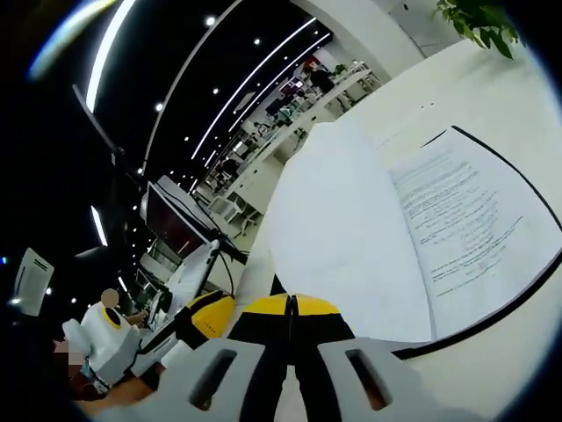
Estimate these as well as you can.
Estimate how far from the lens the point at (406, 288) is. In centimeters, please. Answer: around 16.1cm
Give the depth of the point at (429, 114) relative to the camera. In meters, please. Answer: around 0.300m
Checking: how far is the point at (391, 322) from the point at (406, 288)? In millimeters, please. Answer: around 40mm
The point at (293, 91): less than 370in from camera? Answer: yes
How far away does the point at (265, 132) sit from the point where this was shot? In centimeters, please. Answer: around 560.3cm
